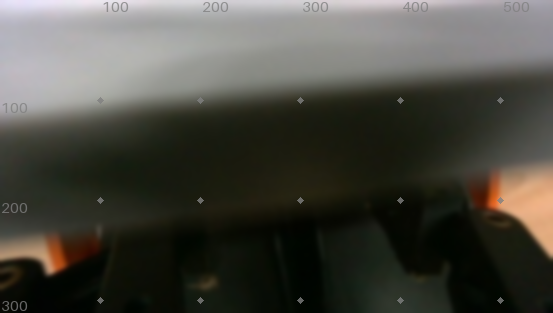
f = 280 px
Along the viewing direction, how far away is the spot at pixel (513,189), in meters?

0.212 m

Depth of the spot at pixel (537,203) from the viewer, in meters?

0.204 m

